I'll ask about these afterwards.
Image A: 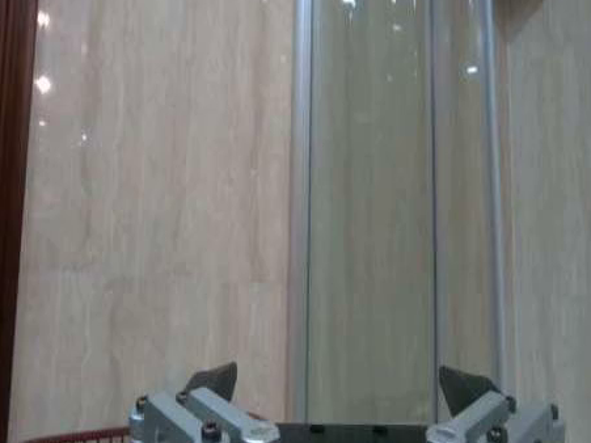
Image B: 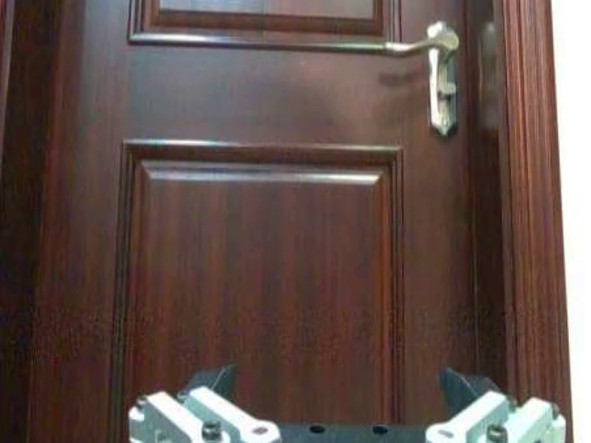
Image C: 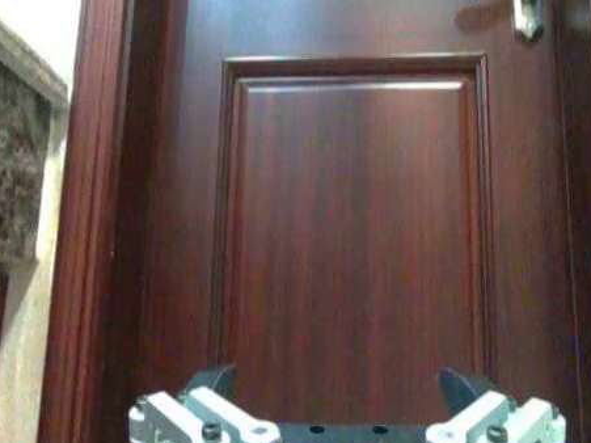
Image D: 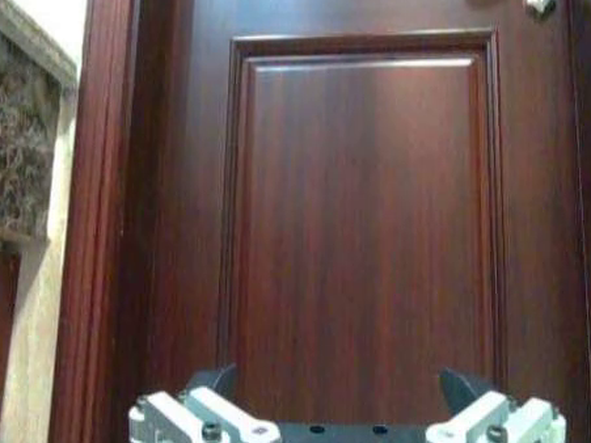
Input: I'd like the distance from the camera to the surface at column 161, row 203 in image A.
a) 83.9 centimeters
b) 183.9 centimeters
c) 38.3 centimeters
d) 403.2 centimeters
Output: a)
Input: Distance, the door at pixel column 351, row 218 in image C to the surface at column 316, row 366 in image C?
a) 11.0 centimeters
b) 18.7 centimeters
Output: b)
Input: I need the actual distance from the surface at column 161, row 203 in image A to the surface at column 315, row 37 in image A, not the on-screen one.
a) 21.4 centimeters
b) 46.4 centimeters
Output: b)
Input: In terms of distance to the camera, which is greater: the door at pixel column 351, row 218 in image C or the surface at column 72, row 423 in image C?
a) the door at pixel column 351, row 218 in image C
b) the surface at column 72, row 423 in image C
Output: a)
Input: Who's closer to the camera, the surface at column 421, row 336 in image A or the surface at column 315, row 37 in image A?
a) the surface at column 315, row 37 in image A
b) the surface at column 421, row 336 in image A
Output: b)
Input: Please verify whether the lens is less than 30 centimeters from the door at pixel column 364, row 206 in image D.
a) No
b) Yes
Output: a)
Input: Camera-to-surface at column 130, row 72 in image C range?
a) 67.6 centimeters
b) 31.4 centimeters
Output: a)
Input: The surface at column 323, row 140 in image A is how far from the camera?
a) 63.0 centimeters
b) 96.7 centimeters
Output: b)
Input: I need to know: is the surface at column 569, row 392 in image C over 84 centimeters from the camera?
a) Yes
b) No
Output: b)
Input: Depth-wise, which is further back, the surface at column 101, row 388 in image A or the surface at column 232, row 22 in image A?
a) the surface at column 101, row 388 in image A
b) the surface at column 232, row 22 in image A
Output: b)
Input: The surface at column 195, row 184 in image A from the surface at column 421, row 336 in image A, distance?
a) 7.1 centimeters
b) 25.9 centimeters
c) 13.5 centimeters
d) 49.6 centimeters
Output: d)
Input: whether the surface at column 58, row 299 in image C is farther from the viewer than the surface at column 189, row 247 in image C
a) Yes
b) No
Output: b)
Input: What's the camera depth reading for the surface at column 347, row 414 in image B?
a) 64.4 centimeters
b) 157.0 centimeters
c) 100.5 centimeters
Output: a)
